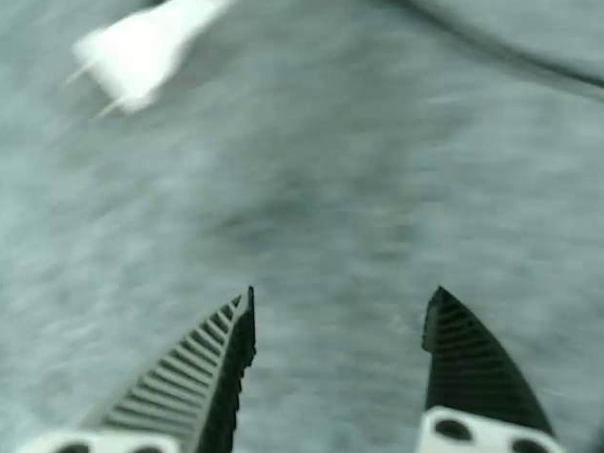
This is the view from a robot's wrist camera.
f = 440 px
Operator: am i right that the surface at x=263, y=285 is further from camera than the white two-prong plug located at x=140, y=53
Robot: Yep.
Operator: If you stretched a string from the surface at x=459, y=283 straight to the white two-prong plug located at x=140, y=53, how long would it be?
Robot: Roughly 120mm.
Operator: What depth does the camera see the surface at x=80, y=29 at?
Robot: Roughly 137mm.
